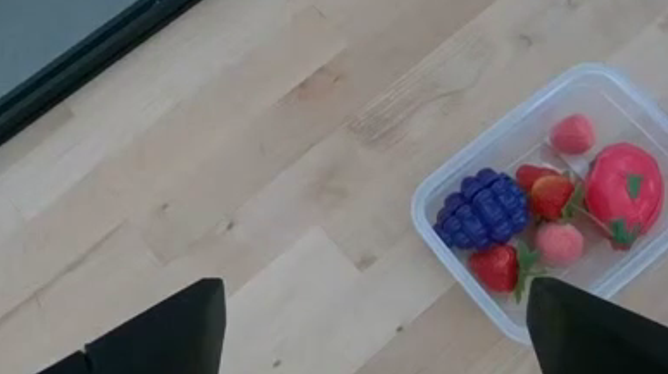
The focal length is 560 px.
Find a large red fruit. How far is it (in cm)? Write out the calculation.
Position in the image: (623, 199)
Edges: (596, 160), (652, 222)
Size in pixels = sqrt((652 - 596)**2 + (222 - 160)**2) = 84 px
Physical size ~ 5.1 cm
Distance = focal length * physical size / size in pixels = 560 * 5.1 / 84 = 34.0 cm
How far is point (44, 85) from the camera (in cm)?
42.2
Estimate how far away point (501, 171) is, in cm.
39.8
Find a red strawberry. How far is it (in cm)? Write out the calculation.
Position in the image: (554, 188)
Edges: (540, 217), (559, 176)
Size in pixels = sqrt((559 - 540)**2 + (217 - 176)**2) = 45 px
Physical size ~ 2.8 cm
Distance = focal length * physical size / size in pixels = 560 * 2.8 / 45 = 34.8 cm
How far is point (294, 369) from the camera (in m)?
0.37
